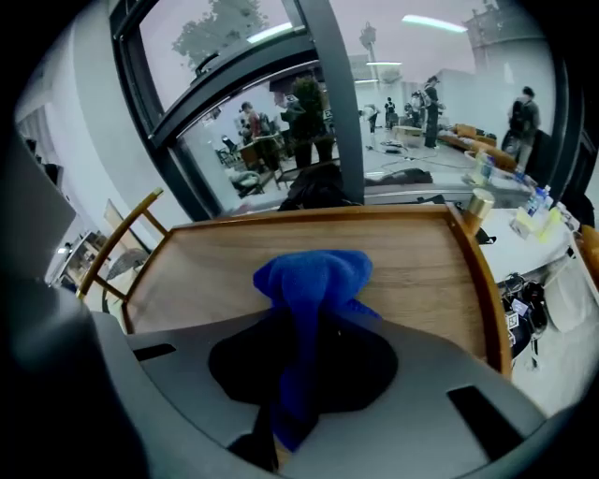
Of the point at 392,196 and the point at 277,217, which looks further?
the point at 392,196

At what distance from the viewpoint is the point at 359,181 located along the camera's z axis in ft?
1.477

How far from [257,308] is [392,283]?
128 mm

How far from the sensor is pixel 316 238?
0.168m

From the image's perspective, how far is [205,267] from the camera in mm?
197

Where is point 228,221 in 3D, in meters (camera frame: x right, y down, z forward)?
(-0.144, -0.032, 0.244)

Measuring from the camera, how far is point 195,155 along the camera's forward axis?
2.333 ft

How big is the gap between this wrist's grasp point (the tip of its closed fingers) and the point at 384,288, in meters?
0.073

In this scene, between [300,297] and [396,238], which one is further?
[396,238]

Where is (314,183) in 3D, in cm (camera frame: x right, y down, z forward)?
(3.0, -20.6, 51.3)

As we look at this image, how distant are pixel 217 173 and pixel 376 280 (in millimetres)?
1203

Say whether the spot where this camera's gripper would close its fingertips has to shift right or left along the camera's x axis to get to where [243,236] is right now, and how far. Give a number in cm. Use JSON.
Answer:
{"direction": "left", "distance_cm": 9.2}

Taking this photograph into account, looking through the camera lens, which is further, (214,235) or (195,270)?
(214,235)

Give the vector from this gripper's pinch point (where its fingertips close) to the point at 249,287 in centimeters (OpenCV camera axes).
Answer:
(-5.7, 0.3, 4.2)

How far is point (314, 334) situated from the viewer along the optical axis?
0.090 m

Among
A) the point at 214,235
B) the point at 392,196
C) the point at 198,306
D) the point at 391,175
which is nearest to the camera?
the point at 198,306

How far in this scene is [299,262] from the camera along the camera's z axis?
10.9 cm

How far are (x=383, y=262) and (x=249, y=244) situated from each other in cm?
17.3

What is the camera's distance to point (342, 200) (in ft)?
1.558

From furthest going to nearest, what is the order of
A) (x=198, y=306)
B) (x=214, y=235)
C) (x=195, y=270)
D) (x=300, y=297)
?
(x=214, y=235) > (x=195, y=270) > (x=198, y=306) > (x=300, y=297)

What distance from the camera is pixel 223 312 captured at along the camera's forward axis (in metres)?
0.135

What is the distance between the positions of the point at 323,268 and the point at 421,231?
11.8 cm

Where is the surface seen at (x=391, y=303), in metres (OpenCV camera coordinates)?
(0.068, 0.052, 0.097)

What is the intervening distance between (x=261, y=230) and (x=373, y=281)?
16.6cm

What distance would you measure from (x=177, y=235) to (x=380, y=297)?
1.607 feet

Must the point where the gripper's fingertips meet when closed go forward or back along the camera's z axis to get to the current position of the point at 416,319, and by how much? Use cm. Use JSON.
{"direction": "back", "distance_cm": 2.5}

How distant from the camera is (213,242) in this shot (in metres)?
0.232
